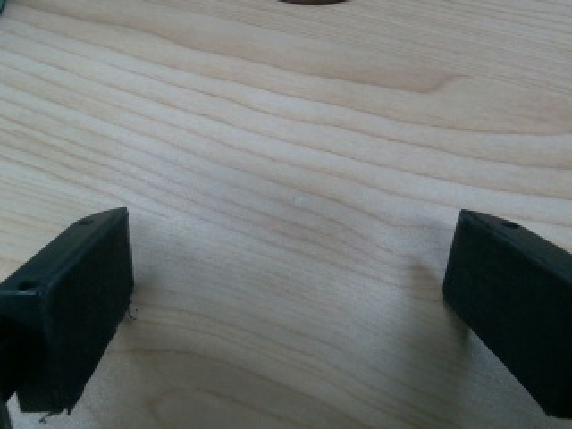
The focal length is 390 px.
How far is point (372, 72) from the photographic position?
14.0cm

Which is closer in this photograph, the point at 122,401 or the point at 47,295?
the point at 47,295

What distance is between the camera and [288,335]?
0.10m

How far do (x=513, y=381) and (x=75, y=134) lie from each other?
0.14 metres

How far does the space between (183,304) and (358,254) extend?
0.158ft

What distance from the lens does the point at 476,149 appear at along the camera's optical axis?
12.7 cm

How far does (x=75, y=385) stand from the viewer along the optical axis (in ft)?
0.21

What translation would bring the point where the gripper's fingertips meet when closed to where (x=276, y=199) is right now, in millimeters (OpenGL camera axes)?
(-1, 11, -1)

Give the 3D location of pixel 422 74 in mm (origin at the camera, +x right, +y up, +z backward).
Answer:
(48, 49, -141)

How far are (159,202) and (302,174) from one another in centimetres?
4.3

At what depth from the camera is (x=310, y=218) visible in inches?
4.38

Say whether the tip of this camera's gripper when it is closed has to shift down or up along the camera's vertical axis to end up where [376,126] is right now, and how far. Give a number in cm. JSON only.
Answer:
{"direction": "up", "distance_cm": 3.5}

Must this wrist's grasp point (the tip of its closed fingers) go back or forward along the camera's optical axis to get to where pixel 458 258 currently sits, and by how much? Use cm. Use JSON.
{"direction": "back", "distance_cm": 2.5}

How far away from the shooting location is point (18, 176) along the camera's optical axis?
0.11m

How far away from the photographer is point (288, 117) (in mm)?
128

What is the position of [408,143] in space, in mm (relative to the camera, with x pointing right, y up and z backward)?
(38, 22, -126)

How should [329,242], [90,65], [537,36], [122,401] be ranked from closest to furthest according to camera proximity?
[122,401] < [329,242] < [90,65] < [537,36]

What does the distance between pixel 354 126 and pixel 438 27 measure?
0.203 ft

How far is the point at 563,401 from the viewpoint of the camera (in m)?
0.07

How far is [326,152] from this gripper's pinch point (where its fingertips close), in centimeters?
3.1

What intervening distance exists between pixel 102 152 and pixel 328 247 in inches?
2.94

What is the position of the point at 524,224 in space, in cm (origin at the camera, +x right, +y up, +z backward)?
(6.7, -0.3, -11.6)

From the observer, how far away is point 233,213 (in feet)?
0.36

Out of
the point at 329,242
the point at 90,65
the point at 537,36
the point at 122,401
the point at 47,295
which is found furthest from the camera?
the point at 537,36

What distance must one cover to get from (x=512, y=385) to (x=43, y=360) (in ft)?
0.32

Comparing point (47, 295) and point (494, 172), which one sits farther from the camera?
point (494, 172)

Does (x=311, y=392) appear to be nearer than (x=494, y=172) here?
Yes
